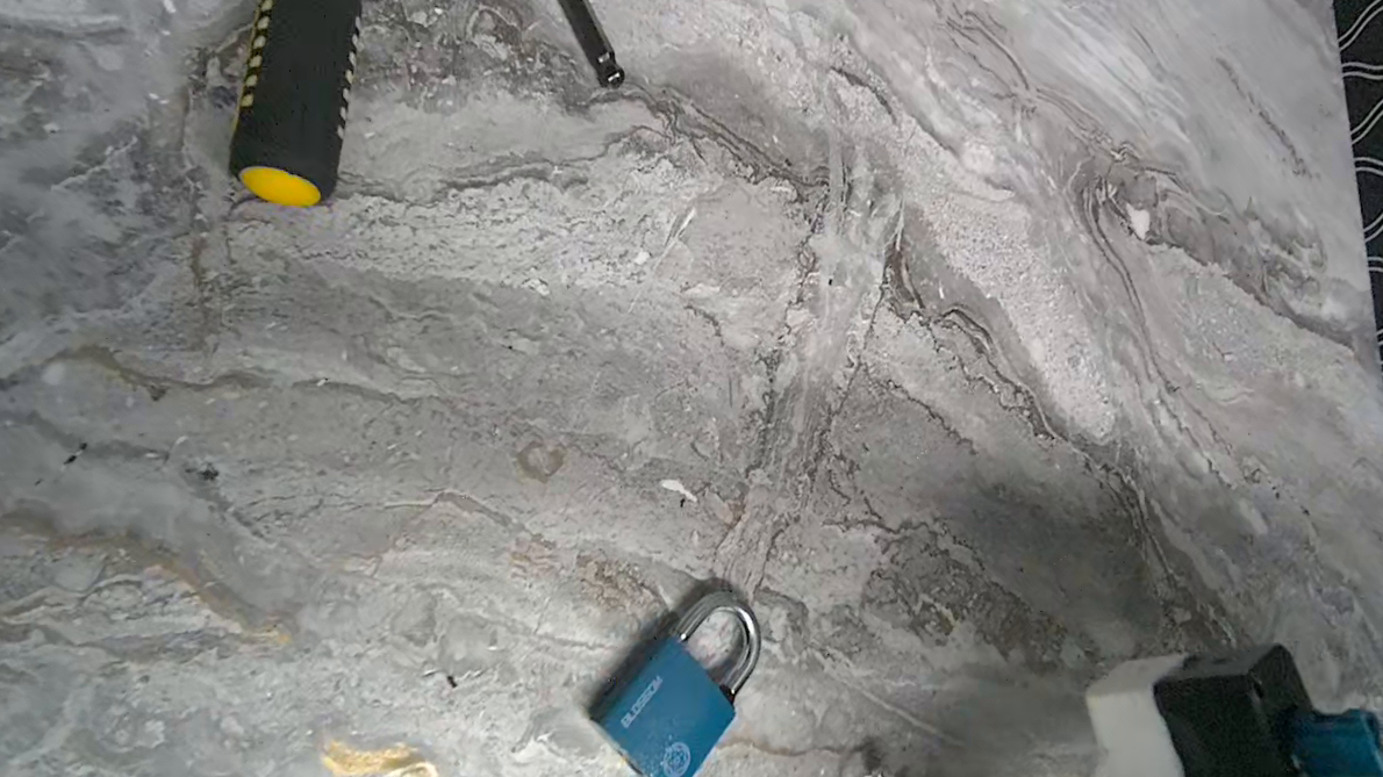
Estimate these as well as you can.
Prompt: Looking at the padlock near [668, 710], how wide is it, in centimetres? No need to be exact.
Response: Side to side, the width of the padlock near [668, 710] is about 4 cm.

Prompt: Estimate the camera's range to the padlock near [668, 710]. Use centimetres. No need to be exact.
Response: Relative to the camera, the padlock near [668, 710] sits at a depth of 25 cm.

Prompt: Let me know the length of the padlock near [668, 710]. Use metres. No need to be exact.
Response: In the real world, the longest dimension of the padlock near [668, 710] is about 0.06 m.

